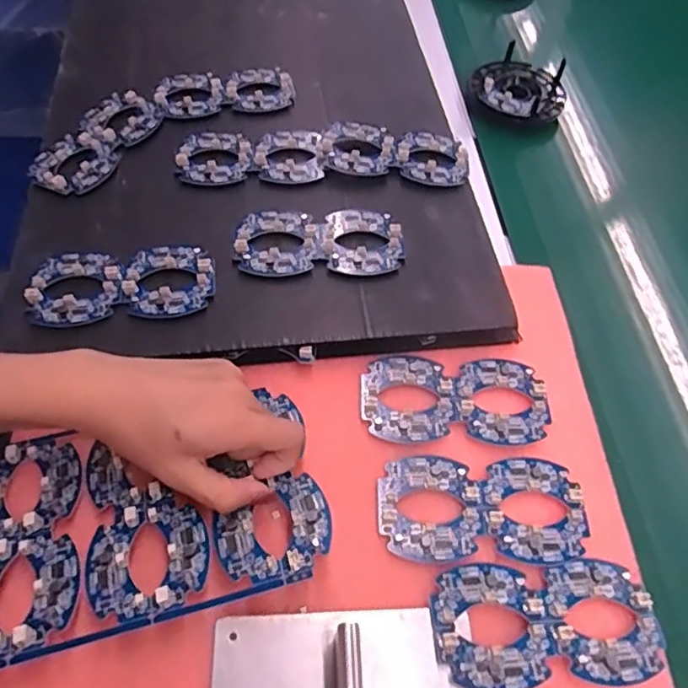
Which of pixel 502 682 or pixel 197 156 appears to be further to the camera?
pixel 197 156

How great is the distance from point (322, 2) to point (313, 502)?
574mm

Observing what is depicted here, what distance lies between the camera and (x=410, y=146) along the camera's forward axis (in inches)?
20.39

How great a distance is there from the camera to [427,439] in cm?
39.8

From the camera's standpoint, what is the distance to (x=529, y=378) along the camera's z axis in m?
0.423

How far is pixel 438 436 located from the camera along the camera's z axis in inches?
15.74

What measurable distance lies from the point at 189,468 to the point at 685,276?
1.558 meters

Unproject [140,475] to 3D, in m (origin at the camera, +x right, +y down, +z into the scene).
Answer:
(-0.128, 0.083, 0.375)

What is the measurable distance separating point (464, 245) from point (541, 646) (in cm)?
28.5

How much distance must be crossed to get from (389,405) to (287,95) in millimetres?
329

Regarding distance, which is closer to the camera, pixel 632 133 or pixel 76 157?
pixel 76 157

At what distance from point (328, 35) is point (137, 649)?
1.925 ft

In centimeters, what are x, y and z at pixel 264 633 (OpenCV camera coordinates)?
(-4.3, 15.7, 32.4)

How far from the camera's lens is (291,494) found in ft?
1.174

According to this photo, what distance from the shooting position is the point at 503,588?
344 millimetres

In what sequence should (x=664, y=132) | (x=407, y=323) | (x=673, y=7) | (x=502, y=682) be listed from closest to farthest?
(x=502, y=682)
(x=407, y=323)
(x=673, y=7)
(x=664, y=132)

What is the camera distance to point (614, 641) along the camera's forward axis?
33.0 centimetres

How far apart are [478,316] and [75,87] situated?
1.417ft

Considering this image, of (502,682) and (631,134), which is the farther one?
(631,134)

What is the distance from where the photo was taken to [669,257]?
5.099 feet

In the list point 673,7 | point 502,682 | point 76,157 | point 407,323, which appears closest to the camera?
point 502,682

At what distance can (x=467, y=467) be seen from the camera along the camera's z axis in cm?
38.6

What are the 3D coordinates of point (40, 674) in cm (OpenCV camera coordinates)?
(-16.4, 17.9, 32.2)
